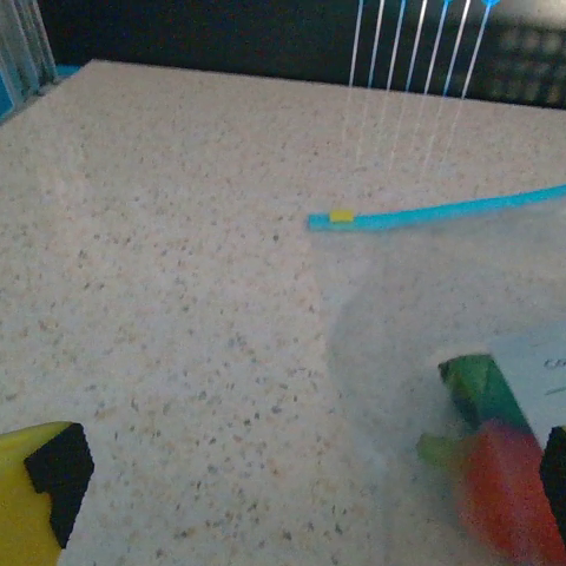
Want to know: the bag at pixel (x=400, y=307) or the zipper at pixel (x=484, y=206), nearer the gripper tips? bag
